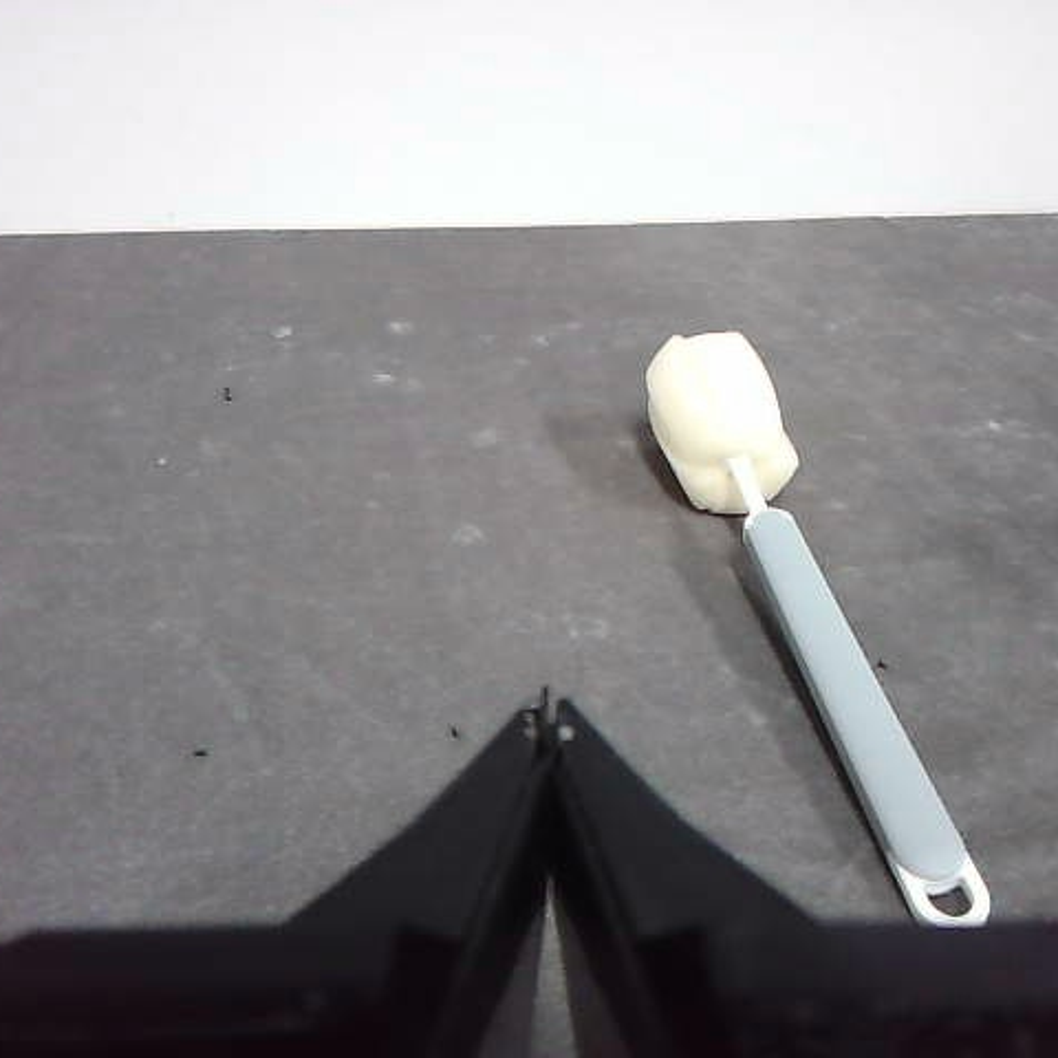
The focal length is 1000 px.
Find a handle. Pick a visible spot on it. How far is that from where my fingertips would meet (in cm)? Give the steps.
Where the fingertips would meet: pixel (547, 732), depth: about 13.3 cm
Handle: pixel (924, 849), depth: about 25.8 cm
Forward = object depth - fingertip depth = 25.8 - 13.3 = 12.5 cm
Right of the fingertips: about 9.6 cm
Down from the fingertips: about 5.5 cm
Straight-line distance = sqrt(forward^2 + right^2 + down^2) = sqrt(12.5^2 + 9.6^2 + 5.5^2) = 16.7 cm
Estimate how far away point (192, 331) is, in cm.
55.4
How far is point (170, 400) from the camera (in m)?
0.48
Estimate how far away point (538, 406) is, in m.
0.50
